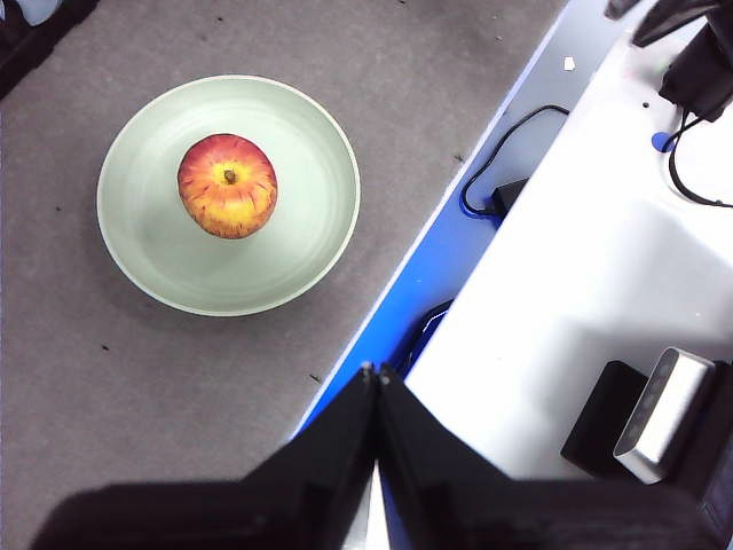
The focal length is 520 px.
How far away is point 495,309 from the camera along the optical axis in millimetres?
416

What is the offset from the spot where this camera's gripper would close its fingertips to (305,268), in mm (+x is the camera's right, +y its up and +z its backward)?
(-55, 32, -275)

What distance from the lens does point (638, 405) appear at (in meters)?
0.369

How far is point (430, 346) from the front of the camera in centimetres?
40.6

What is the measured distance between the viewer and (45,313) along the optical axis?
399mm

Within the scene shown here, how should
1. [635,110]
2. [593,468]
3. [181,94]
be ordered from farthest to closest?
[635,110]
[181,94]
[593,468]

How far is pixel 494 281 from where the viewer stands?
0.421 meters

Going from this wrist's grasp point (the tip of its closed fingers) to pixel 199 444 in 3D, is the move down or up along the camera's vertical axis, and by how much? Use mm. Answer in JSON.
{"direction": "down", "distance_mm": 96}

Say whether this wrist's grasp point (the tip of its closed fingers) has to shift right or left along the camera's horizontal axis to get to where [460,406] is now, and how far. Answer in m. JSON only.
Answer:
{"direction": "right", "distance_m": 0.066}

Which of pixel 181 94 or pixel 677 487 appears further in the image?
pixel 181 94

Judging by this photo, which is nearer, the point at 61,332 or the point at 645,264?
the point at 61,332

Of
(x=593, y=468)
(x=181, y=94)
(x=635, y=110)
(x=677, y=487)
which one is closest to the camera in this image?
(x=677, y=487)

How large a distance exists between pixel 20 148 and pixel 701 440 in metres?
0.549

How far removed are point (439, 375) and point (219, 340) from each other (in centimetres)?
17.1

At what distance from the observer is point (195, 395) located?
0.389 meters

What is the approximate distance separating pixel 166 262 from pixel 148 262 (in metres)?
0.013

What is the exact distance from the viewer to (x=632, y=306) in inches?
16.68

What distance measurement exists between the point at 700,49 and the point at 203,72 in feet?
1.350

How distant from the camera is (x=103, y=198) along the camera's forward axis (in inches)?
15.64

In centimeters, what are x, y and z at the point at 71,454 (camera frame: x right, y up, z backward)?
(-21.7, -12.8, -37.5)

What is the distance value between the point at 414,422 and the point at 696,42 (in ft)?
1.511

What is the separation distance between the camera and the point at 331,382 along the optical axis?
1.348ft

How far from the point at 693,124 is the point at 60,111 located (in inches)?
21.32

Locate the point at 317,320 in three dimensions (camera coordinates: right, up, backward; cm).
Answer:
(-4.5, -3.5, -40.8)

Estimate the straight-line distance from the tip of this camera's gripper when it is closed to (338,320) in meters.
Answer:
0.278

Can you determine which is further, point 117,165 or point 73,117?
point 73,117

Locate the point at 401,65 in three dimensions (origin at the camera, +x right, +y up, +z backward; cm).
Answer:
(2.4, 18.8, -46.8)
